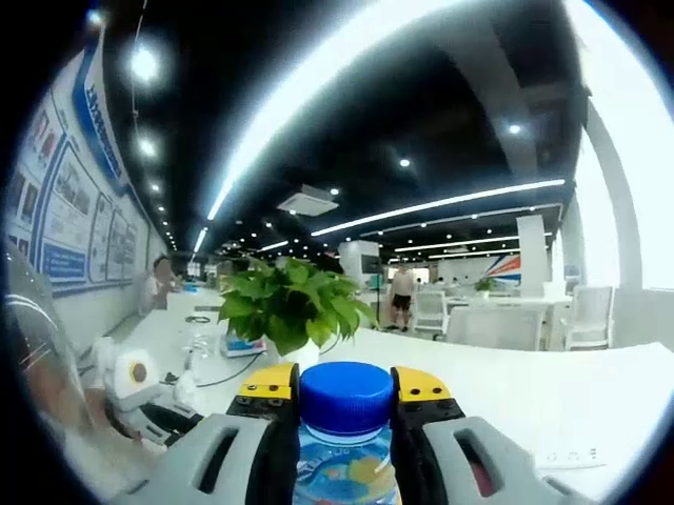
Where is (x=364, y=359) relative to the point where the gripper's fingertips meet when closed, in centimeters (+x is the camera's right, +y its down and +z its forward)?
(5.3, 29.1, 58.9)

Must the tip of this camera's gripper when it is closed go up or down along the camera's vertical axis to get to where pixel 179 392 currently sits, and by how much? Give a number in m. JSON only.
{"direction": "down", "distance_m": 0.205}

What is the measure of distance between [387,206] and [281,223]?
8.292 ft

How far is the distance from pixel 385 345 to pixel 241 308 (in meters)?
0.663

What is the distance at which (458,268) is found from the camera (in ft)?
16.044

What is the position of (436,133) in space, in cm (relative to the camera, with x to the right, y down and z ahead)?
(110.7, -155.3, 226.0)

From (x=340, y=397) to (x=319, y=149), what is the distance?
10.404ft

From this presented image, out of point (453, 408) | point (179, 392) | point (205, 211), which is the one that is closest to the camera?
point (453, 408)

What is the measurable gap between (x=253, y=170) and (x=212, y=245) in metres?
3.148

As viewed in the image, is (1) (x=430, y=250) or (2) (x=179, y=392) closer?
(2) (x=179, y=392)

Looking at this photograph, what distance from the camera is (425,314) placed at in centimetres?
264.7

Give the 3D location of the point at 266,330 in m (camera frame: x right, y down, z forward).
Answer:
(-0.176, 0.159, 0.455)

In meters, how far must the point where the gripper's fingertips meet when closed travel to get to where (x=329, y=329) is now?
0.327

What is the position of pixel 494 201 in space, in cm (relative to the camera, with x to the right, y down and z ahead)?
(290.0, -113.5, 356.6)

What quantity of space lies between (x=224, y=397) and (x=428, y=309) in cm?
263.2

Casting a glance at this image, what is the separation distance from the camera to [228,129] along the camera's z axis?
2.186 meters

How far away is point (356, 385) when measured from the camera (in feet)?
0.249

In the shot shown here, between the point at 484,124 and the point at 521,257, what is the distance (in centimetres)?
315.1

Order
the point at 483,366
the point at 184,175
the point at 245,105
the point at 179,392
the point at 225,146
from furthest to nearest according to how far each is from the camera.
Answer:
1. the point at 184,175
2. the point at 225,146
3. the point at 245,105
4. the point at 483,366
5. the point at 179,392

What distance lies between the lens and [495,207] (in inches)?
147.57

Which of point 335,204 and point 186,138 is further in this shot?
point 335,204

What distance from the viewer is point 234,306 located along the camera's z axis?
0.410 m

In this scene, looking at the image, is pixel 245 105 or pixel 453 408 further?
pixel 245 105

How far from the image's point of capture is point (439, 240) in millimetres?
5035

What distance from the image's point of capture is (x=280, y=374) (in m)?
0.082

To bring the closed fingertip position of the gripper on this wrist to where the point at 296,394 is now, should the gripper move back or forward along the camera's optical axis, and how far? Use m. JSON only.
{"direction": "back", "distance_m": 0.051}

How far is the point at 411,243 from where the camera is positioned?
17.525 feet
